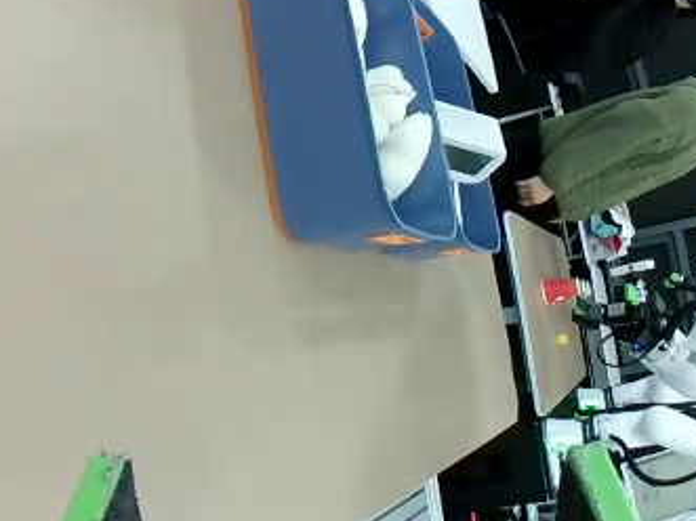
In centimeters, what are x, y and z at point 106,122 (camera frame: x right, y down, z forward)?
(-15.0, -8.6, 45.3)

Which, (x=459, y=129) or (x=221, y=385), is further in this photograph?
(x=459, y=129)

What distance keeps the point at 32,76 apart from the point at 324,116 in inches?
9.50

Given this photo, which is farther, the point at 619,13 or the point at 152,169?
the point at 619,13

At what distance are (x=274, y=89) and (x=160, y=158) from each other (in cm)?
14.5

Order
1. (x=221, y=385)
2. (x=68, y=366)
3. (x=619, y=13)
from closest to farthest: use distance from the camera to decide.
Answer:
(x=68, y=366), (x=221, y=385), (x=619, y=13)

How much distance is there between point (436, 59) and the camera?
86.9 cm

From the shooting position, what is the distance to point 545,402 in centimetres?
211.5

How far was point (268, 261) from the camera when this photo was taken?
60.8 cm

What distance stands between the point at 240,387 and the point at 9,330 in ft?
0.729

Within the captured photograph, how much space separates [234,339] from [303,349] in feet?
0.340

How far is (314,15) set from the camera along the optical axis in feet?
1.914

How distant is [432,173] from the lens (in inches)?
28.69

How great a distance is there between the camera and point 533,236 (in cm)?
243.7

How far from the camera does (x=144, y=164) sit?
481 mm

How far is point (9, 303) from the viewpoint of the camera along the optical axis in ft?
1.173

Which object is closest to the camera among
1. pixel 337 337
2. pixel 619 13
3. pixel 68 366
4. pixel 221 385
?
pixel 68 366

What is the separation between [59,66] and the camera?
41.9cm

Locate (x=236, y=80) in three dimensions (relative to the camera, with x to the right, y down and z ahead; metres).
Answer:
(-0.091, -0.147, 0.608)

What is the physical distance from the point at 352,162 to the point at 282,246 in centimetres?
11.1

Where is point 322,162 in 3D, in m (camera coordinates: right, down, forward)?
(-0.019, -0.075, 0.580)

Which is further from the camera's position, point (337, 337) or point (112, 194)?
point (337, 337)

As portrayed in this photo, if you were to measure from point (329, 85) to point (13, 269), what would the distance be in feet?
0.978
